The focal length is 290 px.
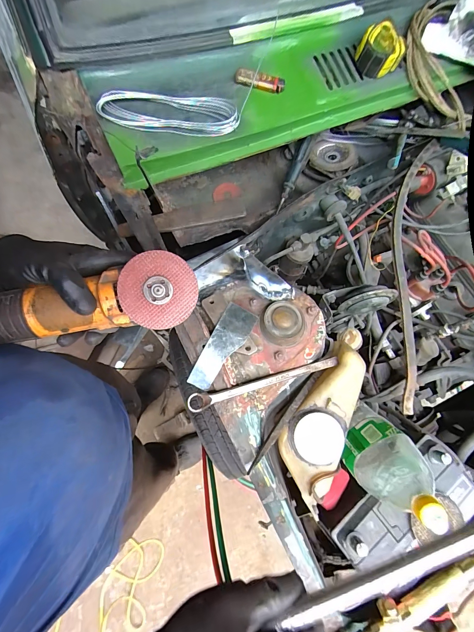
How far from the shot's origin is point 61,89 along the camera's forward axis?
477 mm

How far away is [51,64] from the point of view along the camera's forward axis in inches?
17.67

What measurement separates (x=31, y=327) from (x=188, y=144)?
352 mm

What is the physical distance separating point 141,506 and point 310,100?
2.546ft

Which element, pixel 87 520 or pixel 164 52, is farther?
pixel 164 52

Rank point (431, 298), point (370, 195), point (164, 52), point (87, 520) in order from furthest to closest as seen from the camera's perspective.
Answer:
point (431, 298) → point (370, 195) → point (164, 52) → point (87, 520)

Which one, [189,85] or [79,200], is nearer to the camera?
[189,85]

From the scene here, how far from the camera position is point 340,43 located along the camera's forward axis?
19.46 inches

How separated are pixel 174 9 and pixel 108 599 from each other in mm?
1773

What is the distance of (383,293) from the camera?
48.4cm

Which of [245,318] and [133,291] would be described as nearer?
[133,291]

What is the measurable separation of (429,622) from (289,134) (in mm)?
762

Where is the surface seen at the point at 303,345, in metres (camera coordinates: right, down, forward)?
(0.108, 0.047, 0.473)

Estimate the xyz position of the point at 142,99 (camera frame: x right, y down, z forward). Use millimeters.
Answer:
(-148, -340, 460)

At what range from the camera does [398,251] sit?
0.502 metres

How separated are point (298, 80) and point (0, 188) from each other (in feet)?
5.885

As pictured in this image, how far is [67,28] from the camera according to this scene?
1.404 feet

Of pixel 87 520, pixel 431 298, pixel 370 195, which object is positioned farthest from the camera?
pixel 431 298

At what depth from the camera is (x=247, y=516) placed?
124.6 centimetres

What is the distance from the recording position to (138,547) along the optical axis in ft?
3.954

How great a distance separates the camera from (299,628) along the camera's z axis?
10.29 inches

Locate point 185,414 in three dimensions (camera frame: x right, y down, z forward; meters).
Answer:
(-0.228, 0.433, 1.290)

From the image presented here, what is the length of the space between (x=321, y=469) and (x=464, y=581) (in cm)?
26.4
